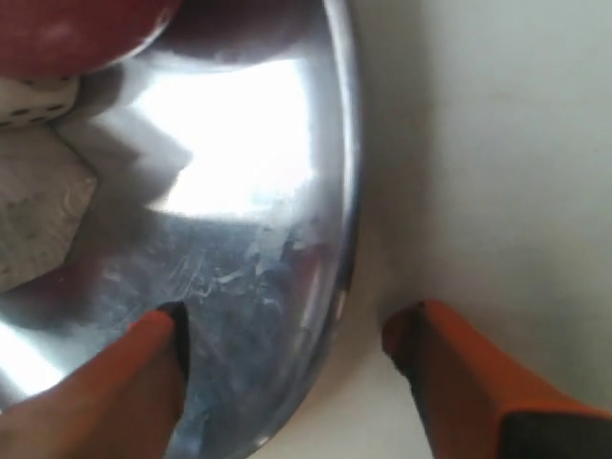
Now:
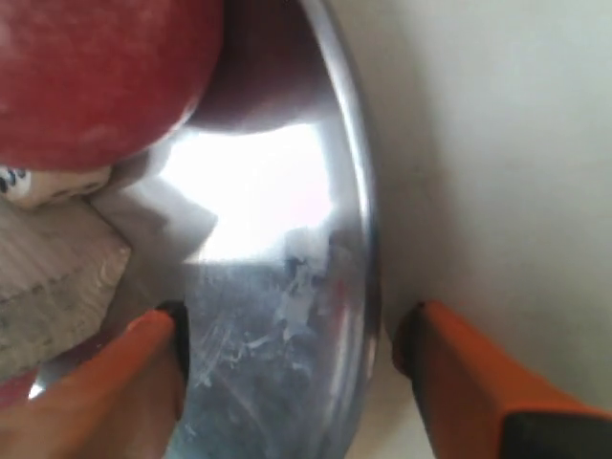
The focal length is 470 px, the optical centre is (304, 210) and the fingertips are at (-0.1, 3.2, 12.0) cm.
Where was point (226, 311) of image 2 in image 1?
[197, 246]
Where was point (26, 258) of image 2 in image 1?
out of view
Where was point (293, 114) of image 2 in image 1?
[278, 46]
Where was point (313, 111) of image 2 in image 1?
[301, 45]
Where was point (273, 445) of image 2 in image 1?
[240, 377]
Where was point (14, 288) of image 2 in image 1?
out of view
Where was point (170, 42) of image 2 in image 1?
out of view
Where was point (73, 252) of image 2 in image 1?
[34, 177]
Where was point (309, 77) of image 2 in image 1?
[299, 6]
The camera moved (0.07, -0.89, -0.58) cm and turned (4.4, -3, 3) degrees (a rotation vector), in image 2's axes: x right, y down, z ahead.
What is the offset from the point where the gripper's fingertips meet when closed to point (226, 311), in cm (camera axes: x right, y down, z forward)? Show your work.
Same point in image 1: (197, 246)
Lens distortion: small
With the camera's turn undone = (197, 246) rotated by (-4.4, 3, -3) degrees = (225, 287)
Shift in y = 287 - 311 = -24 px
Pixels from centre = 287 - 210 = 77 px
Depth = (focal length · move down - pixels from centre · move ahead) / shift = (470 · (-0.89) - 77 · (-0.58)) / (-24) = (-418.3 - (-44.66)) / (-24) = -373.64 / (-24) = 15.6 cm
Right of the camera = (x - centre x) · depth / focal length = (226 - 304) · 15.6 / 470 = -2.6 cm
Down from the camera = (y - centre y) · depth / focal length = (311 - 210) · 15.6 / 470 = 3.4 cm
From the fingertips = (right, down, depth) - fingertips = (-2.6, 3.4, 15.6) - (-0.1, 3.2, 12.0) = (-2.5, 0.2, 3.6) cm
Would closing now pinch that exact spot? no
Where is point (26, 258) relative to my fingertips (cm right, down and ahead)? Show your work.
Same point in image 1: out of view, so can't triangulate
Depth by eye ≈ 15.5 cm
Right of the camera = (x - centre x) · depth / focal length = (26 - 304) · 15.5 / 470 = -9.2 cm
Down from the camera = (y - centre y) · depth / focal length = (258 - 210) · 15.5 / 470 = 1.6 cm
From the fingertips = (right, down, depth) - fingertips = (-9.2, 1.6, 15.5) - (-0.1, 3.2, 12.0) = (-9.1, -1.6, 3.5) cm
Would closing now pinch that exact spot? no
